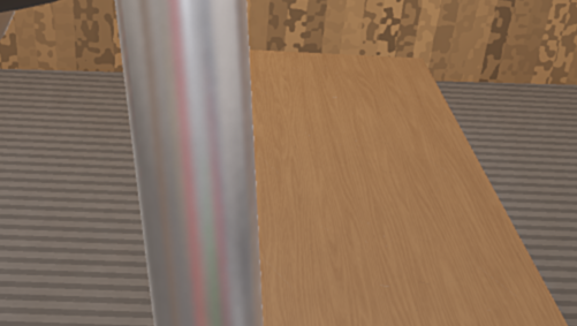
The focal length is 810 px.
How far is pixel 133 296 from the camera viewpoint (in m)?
2.221

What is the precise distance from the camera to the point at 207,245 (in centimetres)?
52.9

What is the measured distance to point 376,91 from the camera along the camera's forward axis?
1.640 m

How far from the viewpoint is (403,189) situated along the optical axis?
4.289ft

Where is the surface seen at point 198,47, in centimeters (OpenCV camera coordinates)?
(-5.3, -6.8, 47.8)

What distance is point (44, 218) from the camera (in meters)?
2.516

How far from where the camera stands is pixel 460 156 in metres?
1.426

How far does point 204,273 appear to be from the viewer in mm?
536

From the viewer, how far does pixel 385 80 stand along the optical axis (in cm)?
169.6

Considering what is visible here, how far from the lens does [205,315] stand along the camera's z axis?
54.8 centimetres
